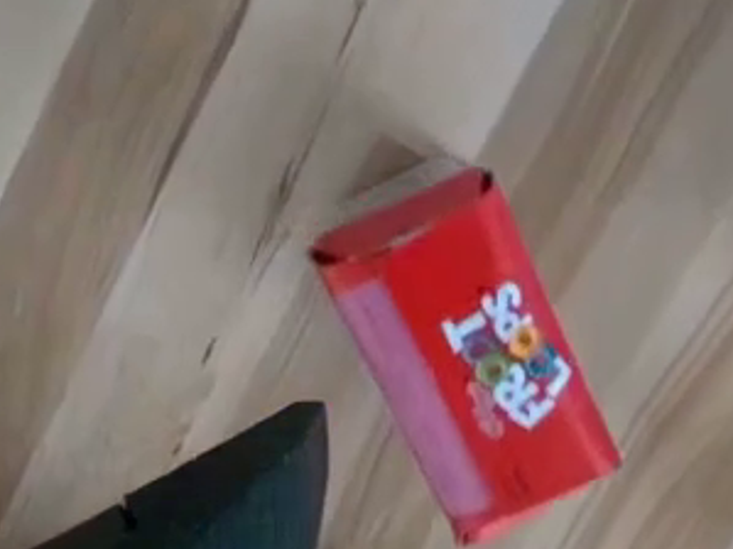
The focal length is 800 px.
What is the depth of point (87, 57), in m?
0.26
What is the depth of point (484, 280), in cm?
15.7
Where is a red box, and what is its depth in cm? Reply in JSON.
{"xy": [425, 265], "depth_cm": 15.5}
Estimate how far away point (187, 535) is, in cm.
6.9
